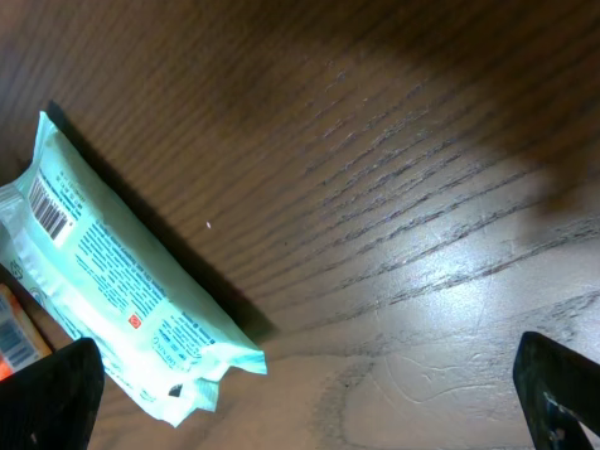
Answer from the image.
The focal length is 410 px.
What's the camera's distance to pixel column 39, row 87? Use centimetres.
16.4 centimetres
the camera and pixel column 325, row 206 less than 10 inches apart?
Yes
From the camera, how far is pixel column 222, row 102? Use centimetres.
13.4 centimetres
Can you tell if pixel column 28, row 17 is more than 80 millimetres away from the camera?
Yes
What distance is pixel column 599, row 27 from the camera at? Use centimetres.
9.0 centimetres
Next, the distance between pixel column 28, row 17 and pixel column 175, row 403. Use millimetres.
166 millimetres
